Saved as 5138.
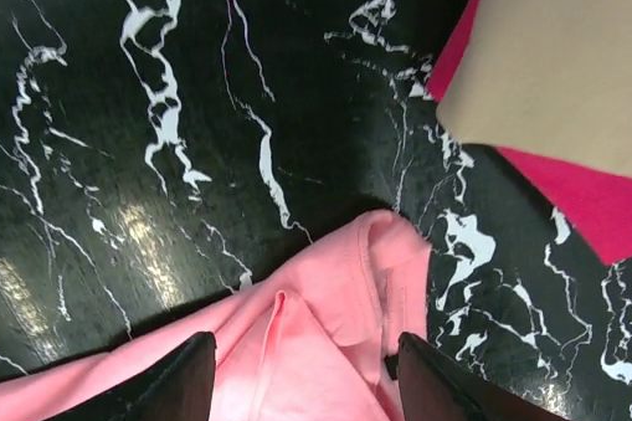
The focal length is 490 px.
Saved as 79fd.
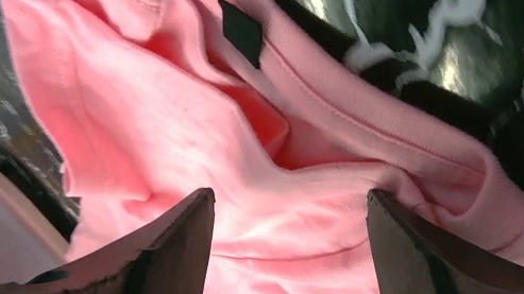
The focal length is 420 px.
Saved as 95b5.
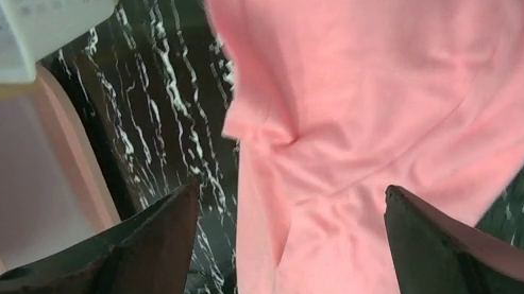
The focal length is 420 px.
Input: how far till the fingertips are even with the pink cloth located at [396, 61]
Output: Approximately 8.4 cm.
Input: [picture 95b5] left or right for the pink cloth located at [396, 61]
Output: Right.
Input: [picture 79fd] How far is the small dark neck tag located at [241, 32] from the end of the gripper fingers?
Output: Approximately 5.9 cm.
